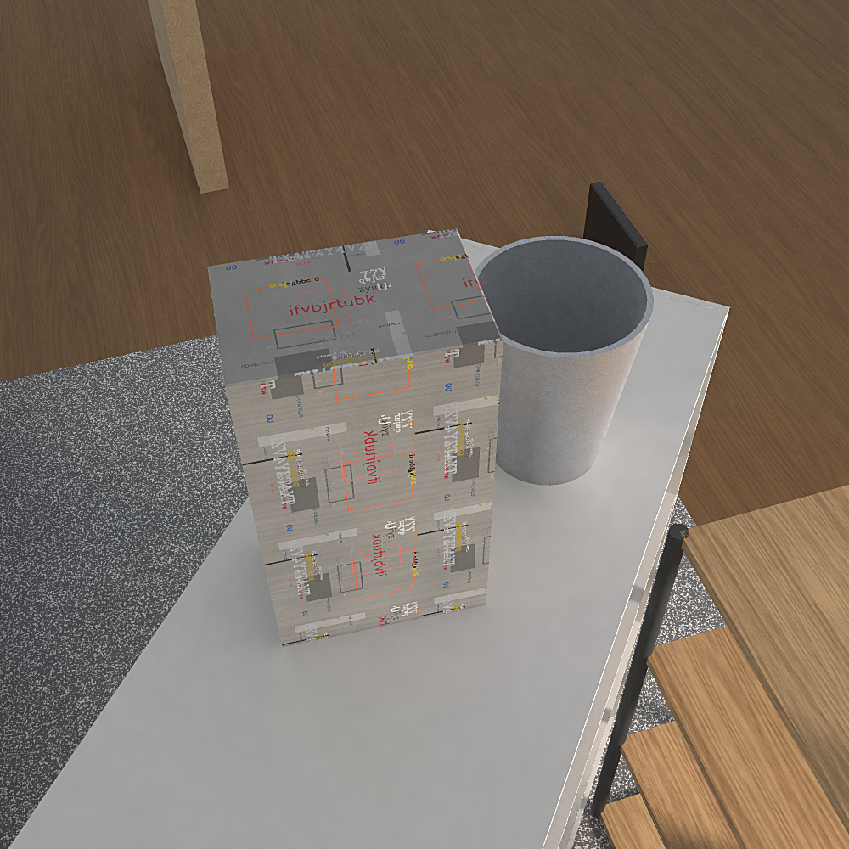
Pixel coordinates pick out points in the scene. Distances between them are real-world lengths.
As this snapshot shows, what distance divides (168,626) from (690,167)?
9.437ft

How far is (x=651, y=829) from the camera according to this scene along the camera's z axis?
3.097 ft

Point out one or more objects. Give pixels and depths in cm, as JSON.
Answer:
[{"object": "cup", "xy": [564, 317], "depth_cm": 53.3}]

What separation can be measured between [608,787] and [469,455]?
611 mm

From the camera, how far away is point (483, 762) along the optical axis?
17.19 inches

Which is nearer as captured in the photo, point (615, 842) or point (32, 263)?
point (615, 842)

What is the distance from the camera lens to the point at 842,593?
0.605 m

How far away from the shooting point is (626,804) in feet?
3.149

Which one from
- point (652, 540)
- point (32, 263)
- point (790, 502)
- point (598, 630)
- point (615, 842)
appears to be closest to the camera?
point (598, 630)

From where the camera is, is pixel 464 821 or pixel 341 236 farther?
pixel 341 236

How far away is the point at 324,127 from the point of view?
3.235 meters

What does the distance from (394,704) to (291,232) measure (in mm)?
2542

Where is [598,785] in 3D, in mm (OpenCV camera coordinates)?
(154, 321, 919)

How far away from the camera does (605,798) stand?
929 mm

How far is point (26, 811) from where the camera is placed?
3.182 feet

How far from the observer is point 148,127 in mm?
3244

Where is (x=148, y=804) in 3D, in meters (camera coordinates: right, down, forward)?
(-0.114, 0.157, 0.426)

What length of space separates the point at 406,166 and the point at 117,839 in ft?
9.295
